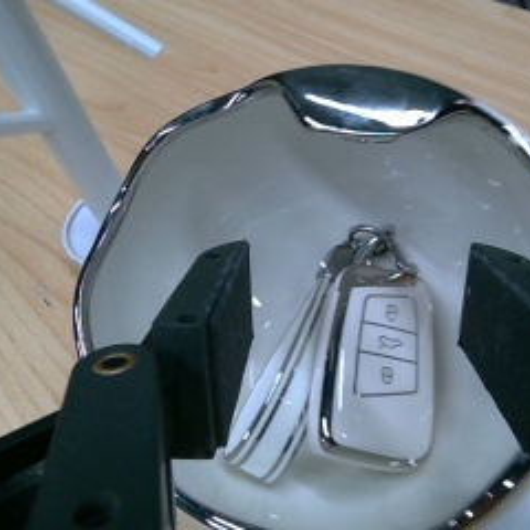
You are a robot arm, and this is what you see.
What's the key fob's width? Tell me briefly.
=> Probably around 38 mm.
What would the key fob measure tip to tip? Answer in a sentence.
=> That's around 65 mm.
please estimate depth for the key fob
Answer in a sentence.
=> I'd estimate 141 mm.
